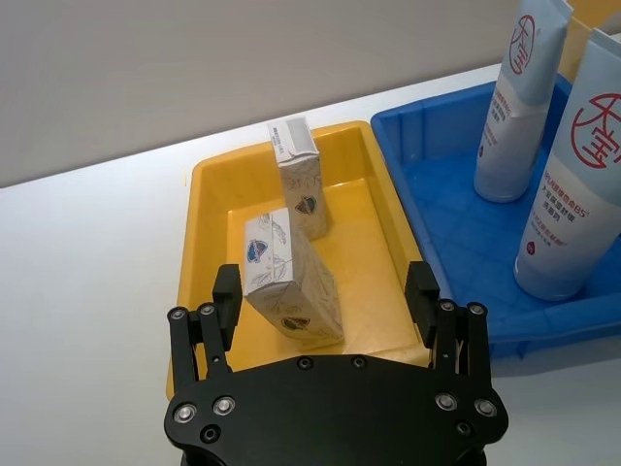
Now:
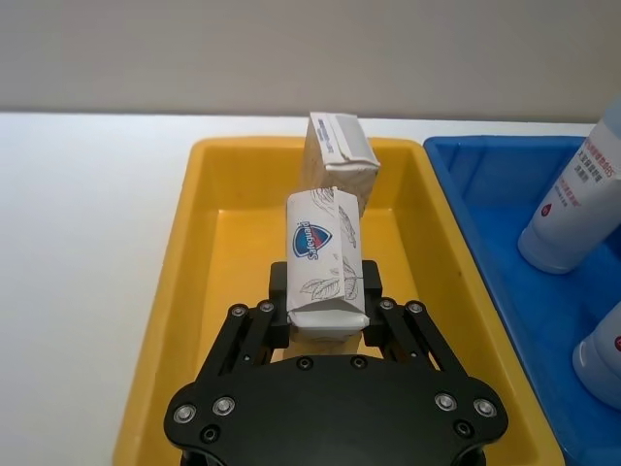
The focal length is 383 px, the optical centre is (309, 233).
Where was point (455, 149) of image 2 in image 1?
[399, 118]
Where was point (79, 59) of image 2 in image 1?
[100, 122]
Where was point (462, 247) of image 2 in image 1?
[395, 201]
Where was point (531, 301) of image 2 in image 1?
[483, 229]
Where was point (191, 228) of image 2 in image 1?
[200, 232]
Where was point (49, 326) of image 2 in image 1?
[125, 322]
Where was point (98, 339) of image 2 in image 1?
[158, 324]
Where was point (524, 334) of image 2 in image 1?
[435, 257]
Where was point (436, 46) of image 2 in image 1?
[379, 25]
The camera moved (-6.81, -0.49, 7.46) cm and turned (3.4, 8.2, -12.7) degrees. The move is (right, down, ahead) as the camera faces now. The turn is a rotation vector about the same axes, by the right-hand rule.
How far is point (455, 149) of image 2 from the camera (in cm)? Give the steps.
Match in image 1: (399, 118)
Lens distortion: small
Without the rotation = (399, 118) rotated by (-3.4, -8.2, 12.7) degrees = (362, 161)
Disparity in x = 362 - 455 = -93 px
Pixels from centre = 362 - 309 = 53 px
Depth = (focal length * move right - pixels from centre * move ahead) / disparity = (383 * (-6.81) - 53 * 7.46) / (-93) = (-2608.23 - 395.38) / (-93) = -3003.61 / (-93) = 32.3 cm
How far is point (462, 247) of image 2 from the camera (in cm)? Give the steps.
Match in image 1: (395, 201)
Lens distortion: small
Without the rotation = (395, 201) rotated by (-3.4, -8.2, 12.7) degrees = (341, 237)
Disparity in x = 341 - 462 = -121 px
Pixels from centre = 341 - 309 = 32 px
Depth = (focal length * move right - pixels from centre * move ahead) / disparity = (383 * (-6.81) - 32 * 7.46) / (-121) = (-2608.23 - 238.72) / (-121) = -2846.95 / (-121) = 23.5 cm
